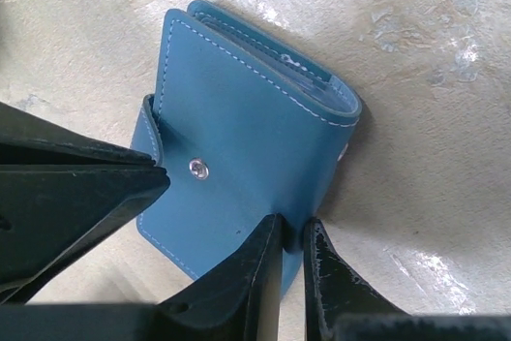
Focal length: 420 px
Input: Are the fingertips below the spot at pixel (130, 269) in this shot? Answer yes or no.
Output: No.
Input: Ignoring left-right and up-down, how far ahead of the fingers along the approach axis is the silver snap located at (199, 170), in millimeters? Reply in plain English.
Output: The remaining forward travel before the fingers are even with the silver snap located at (199, 170) is 19 millimeters.
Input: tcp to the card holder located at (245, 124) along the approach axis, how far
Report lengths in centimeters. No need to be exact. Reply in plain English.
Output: Measured along the approach axis, the fingertips are short of the card holder located at (245, 124) by 2 centimeters.
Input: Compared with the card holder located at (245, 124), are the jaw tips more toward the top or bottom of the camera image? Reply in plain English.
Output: The jaw tips are nearer the bottom of the camera image than the card holder located at (245, 124).
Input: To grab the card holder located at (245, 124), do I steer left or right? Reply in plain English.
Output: To reach the card holder located at (245, 124), the hand has to go left.
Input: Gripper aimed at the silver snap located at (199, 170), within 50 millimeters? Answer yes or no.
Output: yes
